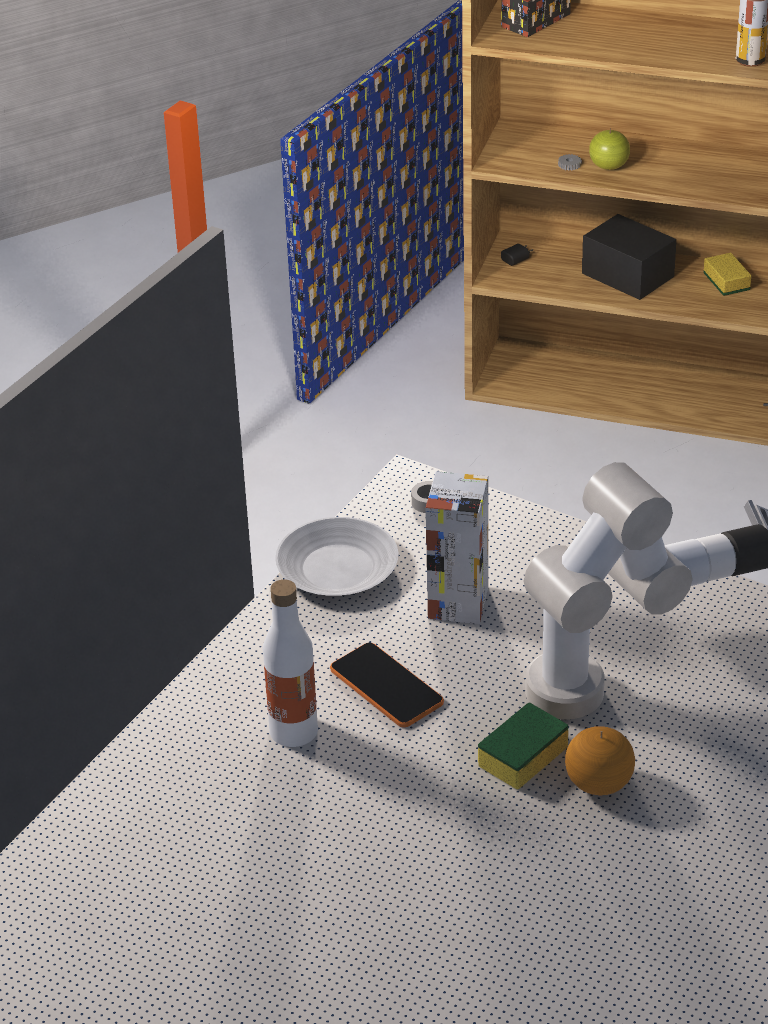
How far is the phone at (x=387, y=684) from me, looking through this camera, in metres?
Estimated at 2.81 m.

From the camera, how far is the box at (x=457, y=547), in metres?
Approximately 2.83 m.

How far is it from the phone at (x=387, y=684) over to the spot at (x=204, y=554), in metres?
The distance is about 0.66 m.

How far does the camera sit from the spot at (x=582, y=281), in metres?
About 4.45 m from the camera.

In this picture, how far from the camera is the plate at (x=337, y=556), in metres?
Around 3.01 m.

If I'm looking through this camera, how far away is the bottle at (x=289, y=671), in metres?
Somewhere near 2.66 m.

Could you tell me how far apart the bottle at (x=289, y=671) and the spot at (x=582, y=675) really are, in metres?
I get 0.37 m.

